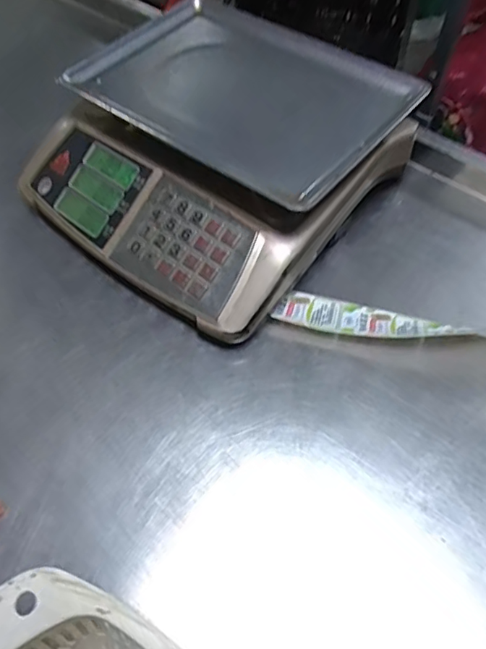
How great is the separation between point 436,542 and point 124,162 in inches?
18.20

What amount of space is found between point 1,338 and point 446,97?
1331 millimetres

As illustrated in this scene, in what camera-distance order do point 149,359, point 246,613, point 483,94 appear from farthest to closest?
point 483,94 → point 149,359 → point 246,613

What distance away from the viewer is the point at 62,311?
21.14 inches

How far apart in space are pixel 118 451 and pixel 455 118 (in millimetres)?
1330

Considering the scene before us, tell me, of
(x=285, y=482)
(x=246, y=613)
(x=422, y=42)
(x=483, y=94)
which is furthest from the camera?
(x=422, y=42)

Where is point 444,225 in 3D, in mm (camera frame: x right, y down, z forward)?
(234, -116, 618)

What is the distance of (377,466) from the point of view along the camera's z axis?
1.512ft

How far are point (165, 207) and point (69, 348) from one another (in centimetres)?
16.9

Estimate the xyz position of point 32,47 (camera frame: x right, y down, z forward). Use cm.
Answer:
(-45.2, -59.4, 109.2)

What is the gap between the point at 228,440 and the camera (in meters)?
0.472

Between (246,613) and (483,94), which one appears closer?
(246,613)

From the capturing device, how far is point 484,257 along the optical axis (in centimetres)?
59.3

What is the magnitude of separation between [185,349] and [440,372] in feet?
0.807

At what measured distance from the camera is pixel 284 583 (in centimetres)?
42.5

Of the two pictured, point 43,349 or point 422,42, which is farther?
point 422,42

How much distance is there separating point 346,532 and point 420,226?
352 millimetres

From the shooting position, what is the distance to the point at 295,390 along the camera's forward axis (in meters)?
0.497

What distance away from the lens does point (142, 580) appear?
42.0 cm

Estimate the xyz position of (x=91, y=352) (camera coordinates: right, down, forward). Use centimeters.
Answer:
(-14.8, 2.7, 51.3)

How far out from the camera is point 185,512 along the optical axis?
0.446m

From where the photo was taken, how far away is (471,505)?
0.441 metres

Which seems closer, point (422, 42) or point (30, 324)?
point (30, 324)
